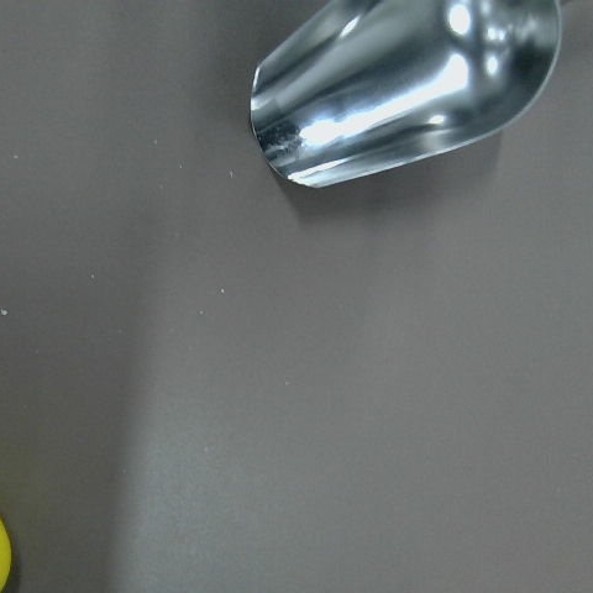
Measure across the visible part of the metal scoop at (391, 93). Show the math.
Physical size ≈ 13.9 cm
Endpoints: (252, 93), (539, 93)
Apparent size = 539 − 252 = 287 px
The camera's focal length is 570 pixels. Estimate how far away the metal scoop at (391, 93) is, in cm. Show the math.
Depth = focal length × physical size / apparent size = 570 × 13.9 / 287 = 27.6 cm
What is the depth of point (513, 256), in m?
0.319
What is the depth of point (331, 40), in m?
0.287
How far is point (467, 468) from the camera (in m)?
0.325
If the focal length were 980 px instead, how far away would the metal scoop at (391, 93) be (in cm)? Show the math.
Depth = focal length × physical size / apparent size = 980 × 13.9 / 287 = 47.5 cm
